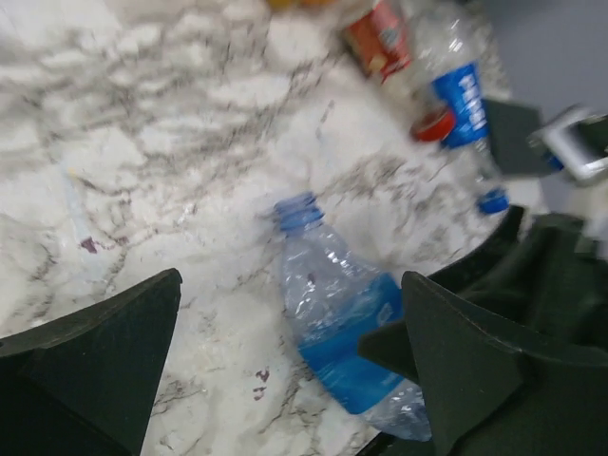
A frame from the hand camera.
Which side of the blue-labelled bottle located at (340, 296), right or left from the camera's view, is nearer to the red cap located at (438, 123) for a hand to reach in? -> Right.
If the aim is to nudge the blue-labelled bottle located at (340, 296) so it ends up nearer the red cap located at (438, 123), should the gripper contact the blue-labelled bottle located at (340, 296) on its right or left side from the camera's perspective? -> Left.
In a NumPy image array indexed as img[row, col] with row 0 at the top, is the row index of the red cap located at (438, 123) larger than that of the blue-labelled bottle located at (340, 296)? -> No.
